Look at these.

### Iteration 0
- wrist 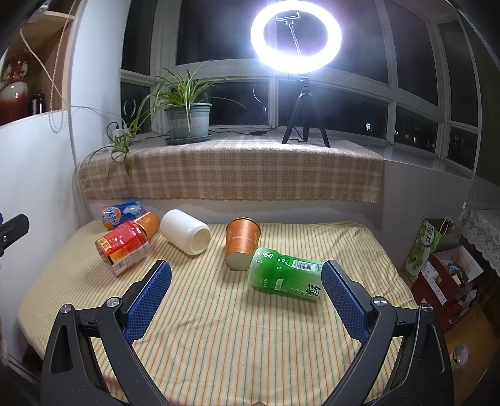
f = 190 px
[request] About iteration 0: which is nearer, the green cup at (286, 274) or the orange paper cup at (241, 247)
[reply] green cup

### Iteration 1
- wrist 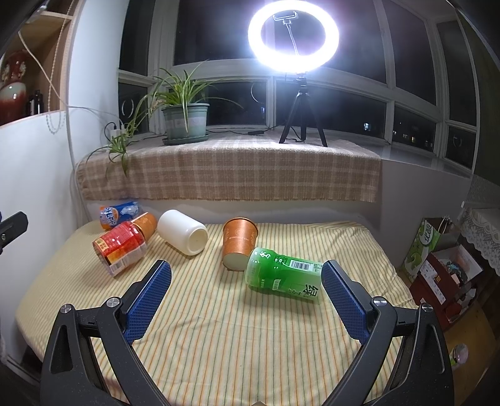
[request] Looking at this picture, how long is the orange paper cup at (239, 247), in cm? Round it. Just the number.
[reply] 10

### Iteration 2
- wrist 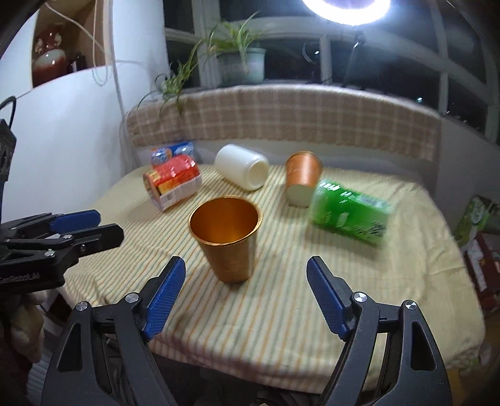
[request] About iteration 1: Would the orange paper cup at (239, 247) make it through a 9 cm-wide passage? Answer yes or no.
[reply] Yes.
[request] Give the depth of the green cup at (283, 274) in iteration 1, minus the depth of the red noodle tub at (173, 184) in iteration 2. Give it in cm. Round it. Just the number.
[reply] -6
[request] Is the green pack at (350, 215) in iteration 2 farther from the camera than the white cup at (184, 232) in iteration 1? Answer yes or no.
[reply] No.
